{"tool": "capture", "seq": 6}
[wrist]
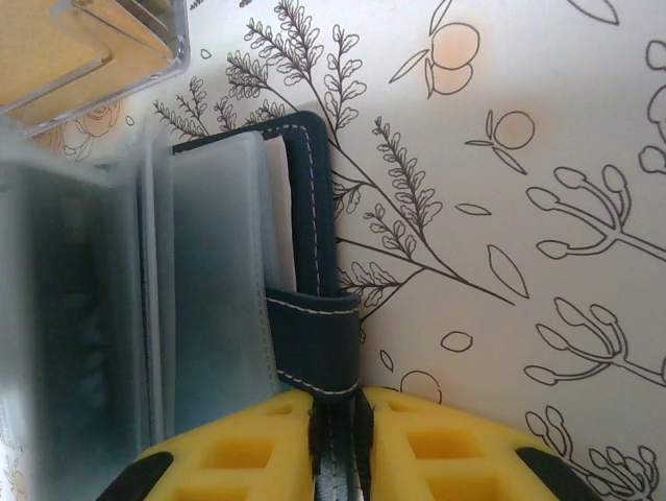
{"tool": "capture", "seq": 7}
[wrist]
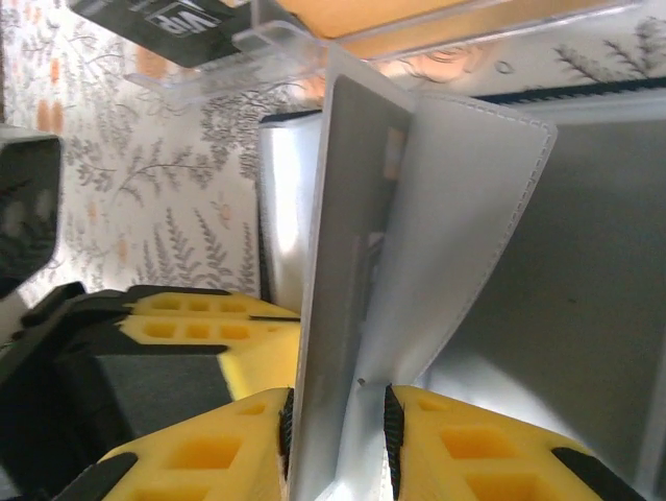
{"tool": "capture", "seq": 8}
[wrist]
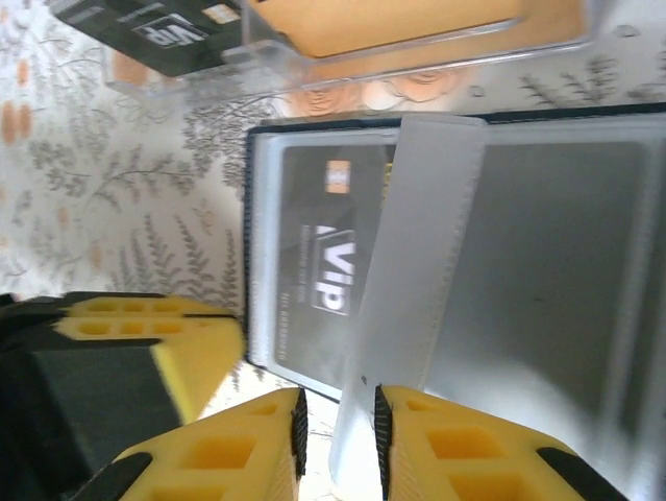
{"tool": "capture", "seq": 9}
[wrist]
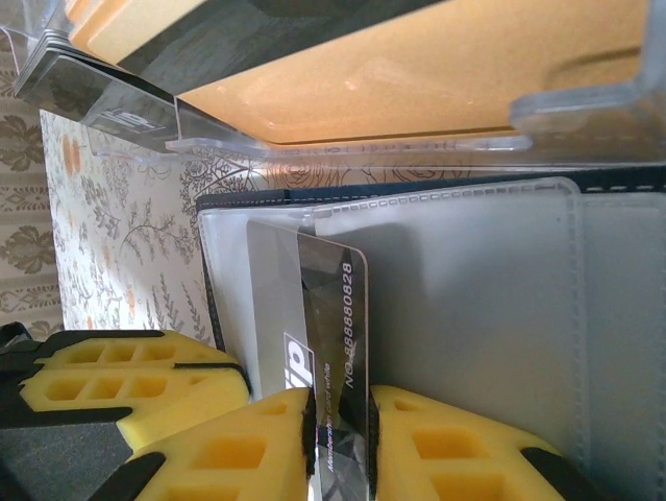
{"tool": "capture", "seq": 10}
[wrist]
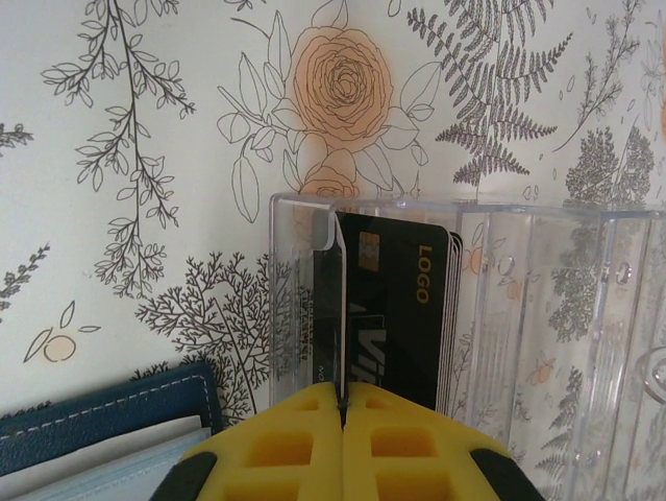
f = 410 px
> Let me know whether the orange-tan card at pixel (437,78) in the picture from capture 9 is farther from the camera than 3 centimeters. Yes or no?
Yes
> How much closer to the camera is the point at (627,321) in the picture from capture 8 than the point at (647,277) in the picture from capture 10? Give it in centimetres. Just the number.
17.0
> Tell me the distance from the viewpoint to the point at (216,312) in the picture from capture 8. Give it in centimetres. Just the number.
16.9
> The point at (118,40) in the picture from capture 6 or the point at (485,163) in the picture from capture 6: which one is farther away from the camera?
point at (118,40) in the picture from capture 6
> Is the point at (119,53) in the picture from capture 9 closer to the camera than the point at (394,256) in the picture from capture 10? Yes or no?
Yes
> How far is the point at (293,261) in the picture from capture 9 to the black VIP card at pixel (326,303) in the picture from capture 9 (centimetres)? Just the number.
1.5
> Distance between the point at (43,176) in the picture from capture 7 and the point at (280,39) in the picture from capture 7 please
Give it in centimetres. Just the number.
8.6
